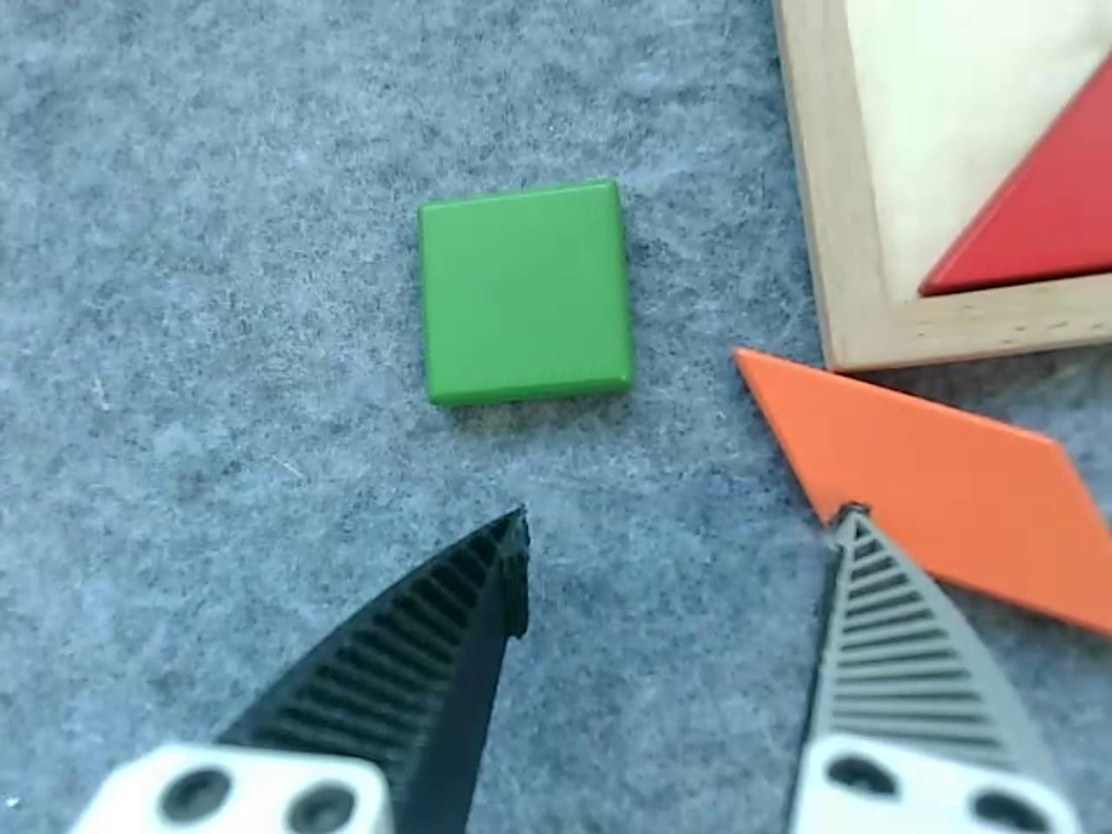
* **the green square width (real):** 3.4 centimeters
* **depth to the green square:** 12.9 centimeters
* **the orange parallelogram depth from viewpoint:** 11.7 centimeters
